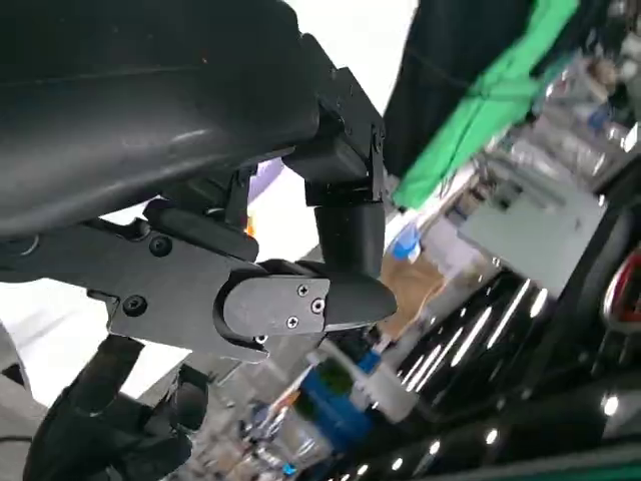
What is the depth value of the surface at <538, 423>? approx. 324 cm
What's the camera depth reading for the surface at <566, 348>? approx. 354 cm
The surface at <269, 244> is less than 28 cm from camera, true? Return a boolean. false
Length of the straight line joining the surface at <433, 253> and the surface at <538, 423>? approx. 287 cm
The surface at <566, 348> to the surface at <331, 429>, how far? approx. 305 cm
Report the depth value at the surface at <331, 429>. approx. 515 cm
